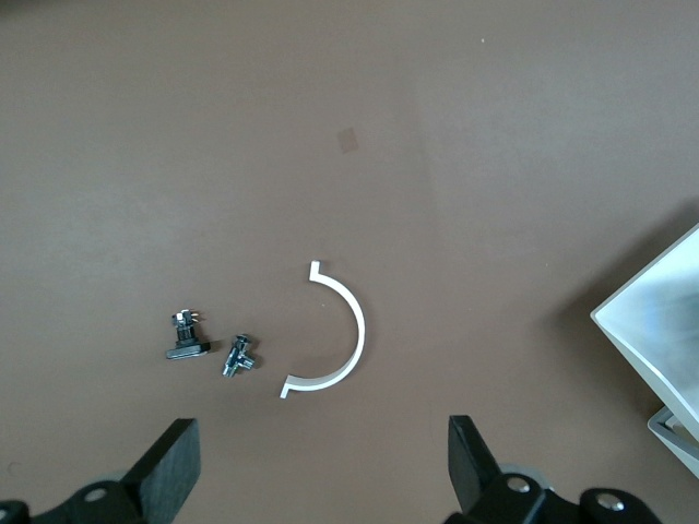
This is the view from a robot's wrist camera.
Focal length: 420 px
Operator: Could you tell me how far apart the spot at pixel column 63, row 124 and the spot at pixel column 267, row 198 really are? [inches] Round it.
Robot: ~12 inches
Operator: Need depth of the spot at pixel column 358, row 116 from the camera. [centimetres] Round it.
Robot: The depth is 56 centimetres.
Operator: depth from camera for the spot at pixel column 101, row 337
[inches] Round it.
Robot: Somewhere near 24 inches.
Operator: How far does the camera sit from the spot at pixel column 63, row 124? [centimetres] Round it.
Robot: 58 centimetres or so.
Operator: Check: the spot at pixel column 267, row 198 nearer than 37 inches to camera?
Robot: Yep
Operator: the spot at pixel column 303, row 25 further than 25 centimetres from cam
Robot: Yep
